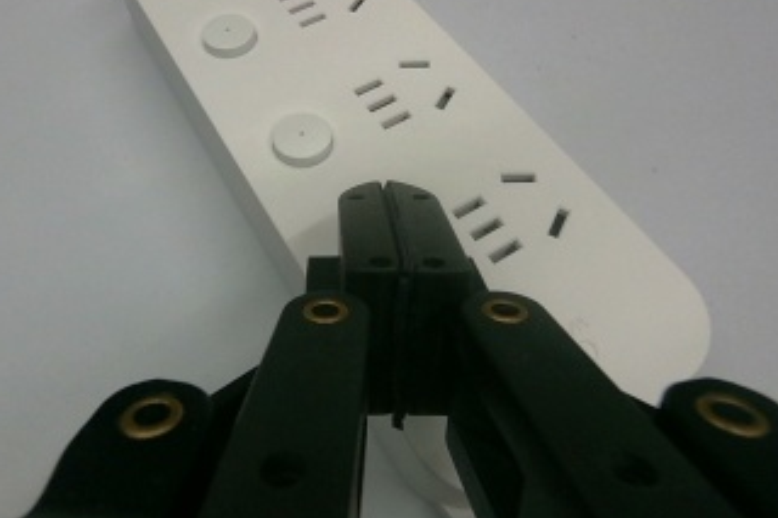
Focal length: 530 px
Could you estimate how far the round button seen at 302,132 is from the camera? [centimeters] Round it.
13
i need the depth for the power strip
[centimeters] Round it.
14
